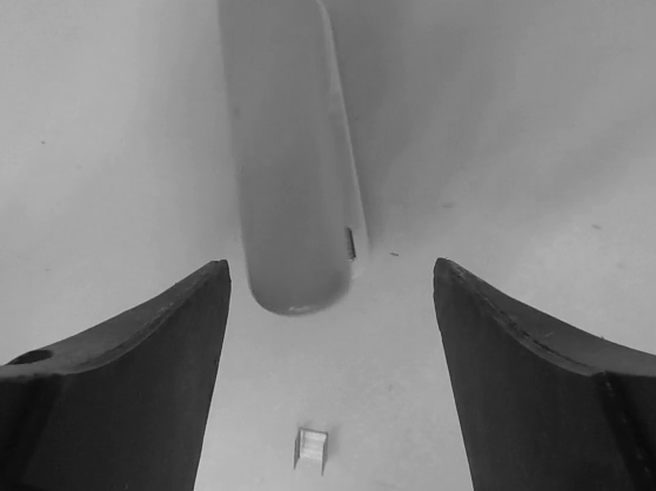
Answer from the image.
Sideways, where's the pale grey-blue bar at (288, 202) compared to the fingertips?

0.4 inches to the left

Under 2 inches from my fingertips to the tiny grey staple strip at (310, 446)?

no

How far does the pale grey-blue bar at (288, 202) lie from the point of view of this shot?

approx. 5.0 inches

